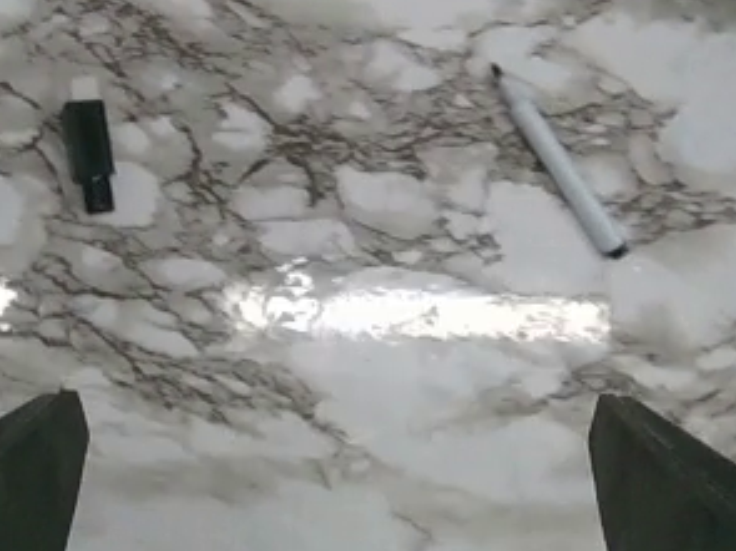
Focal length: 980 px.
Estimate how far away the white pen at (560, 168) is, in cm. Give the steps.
Physical size ≈ 8.5 cm
Edge pixels: (492, 66), (618, 255)
Size in pixels = √((618 - 492)² + (255 - 66)²) = 227 px
Distance from the camera = focal length · physical size / size in pixels = 980 · 8.5 / 227 = 36.7 cm
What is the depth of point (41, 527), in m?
0.132
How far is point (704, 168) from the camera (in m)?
0.404
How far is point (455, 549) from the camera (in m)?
0.345
